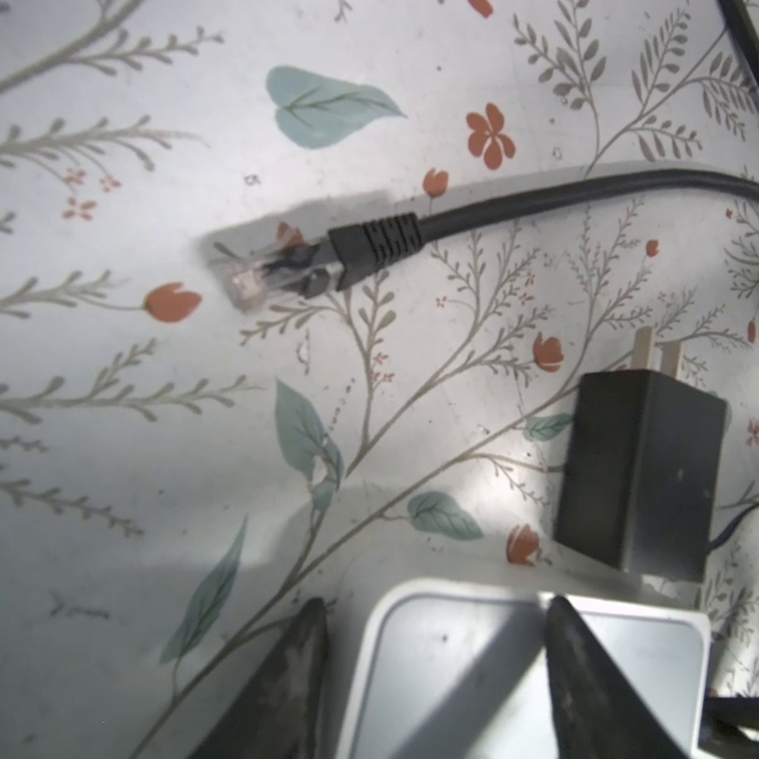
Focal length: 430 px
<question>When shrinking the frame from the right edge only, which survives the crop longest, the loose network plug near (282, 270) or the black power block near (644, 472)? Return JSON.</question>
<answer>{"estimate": "the loose network plug"}</answer>
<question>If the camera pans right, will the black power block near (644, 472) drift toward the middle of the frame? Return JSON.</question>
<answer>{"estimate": "yes"}</answer>
